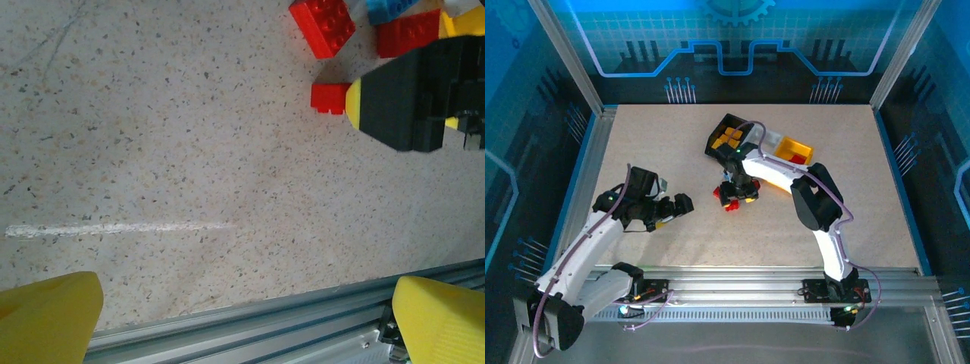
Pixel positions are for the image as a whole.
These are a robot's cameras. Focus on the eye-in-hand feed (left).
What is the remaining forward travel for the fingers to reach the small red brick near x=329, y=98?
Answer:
180 mm
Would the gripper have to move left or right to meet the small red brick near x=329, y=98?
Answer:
right
